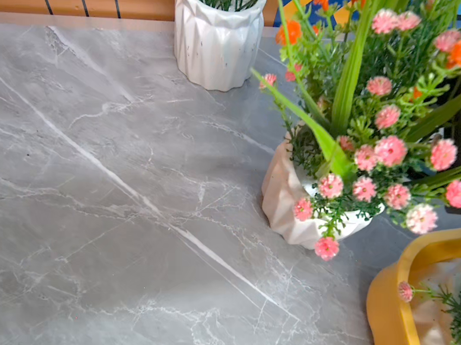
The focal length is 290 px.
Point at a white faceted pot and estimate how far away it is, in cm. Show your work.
Position in the image: (217, 36)
Opposite edges: (174, 25), (261, 35)
Span in the image = √((261 - 174)² + (35 - 25)²) = 88 px
Real span ≈ 8.4 cm
Depth = focal length · real span / span in the image = 290 · 8.4 / 88 = 27.7 cm
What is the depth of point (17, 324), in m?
0.204
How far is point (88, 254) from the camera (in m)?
0.231
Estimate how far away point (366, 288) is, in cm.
27.4
